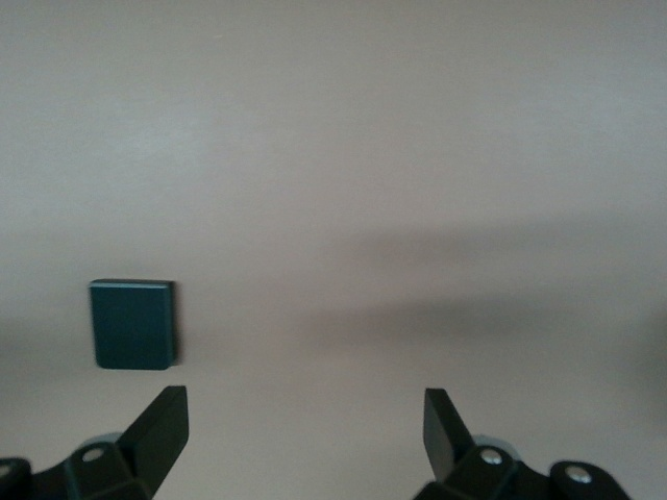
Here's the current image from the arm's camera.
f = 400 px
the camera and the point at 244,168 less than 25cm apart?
no
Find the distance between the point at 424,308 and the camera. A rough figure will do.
~38cm
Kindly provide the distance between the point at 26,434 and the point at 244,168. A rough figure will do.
~35cm
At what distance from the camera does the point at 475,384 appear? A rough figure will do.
~40cm
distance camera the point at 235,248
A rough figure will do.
~37cm
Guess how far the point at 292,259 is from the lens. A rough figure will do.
~38cm
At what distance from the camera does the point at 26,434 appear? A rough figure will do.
~40cm
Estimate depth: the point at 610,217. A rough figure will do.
~37cm
